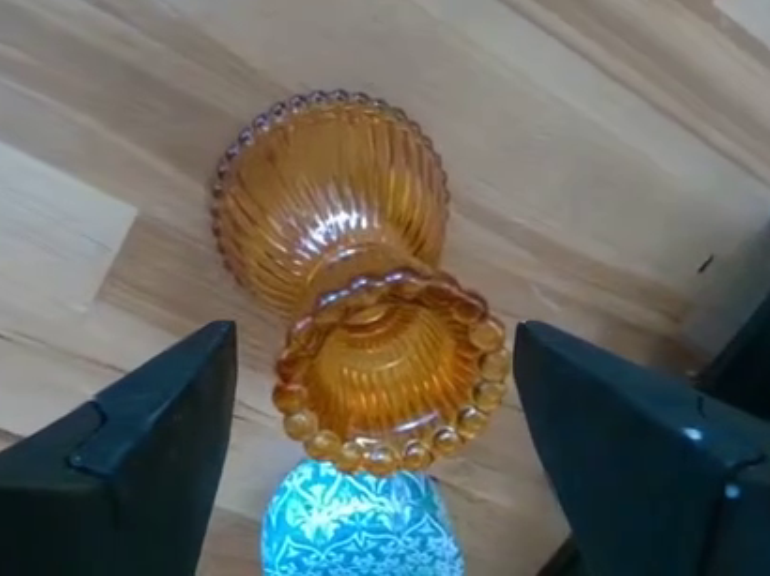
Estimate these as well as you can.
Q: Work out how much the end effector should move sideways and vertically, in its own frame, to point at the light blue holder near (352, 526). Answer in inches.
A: 0.1 left, then 3.3 down
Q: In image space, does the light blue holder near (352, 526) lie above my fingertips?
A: no
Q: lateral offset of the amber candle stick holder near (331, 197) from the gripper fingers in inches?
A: 0.4 left
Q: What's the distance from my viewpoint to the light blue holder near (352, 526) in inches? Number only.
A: 7.0
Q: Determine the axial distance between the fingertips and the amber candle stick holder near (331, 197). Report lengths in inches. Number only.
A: 1.9
